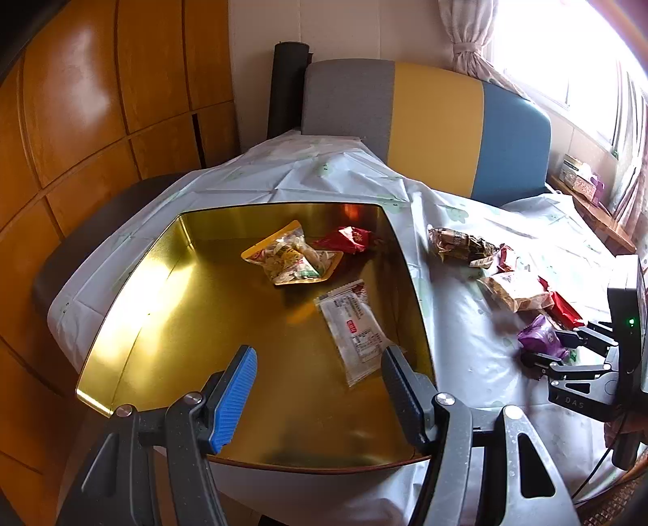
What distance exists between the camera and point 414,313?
17.9 cm

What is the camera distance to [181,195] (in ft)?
1.525

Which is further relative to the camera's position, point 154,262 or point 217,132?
point 217,132

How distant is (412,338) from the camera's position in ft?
0.589

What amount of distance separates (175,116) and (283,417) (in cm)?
115.5

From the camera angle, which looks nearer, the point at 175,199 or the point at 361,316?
the point at 361,316

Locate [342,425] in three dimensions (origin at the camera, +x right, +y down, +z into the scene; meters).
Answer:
(0.017, 0.105, 0.162)

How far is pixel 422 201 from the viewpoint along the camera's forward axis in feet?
1.315

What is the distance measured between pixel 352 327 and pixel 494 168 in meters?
1.005

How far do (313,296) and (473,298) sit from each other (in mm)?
182

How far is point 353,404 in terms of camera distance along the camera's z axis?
17.4 cm

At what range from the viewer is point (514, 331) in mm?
209

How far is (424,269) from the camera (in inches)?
11.04

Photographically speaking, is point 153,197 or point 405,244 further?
point 153,197

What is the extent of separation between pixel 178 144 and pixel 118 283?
2.897ft

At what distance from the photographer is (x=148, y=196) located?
1.669 feet

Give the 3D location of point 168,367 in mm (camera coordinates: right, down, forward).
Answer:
(-140, 79, 192)

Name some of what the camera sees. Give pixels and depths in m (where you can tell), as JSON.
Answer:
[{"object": "red packet", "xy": [348, 239], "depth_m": 0.259}, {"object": "gold floor", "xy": [202, 323], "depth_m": 0.229}, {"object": "yellow-edged clear bag", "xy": [292, 259]}, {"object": "white sachet", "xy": [352, 328], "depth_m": 0.199}]
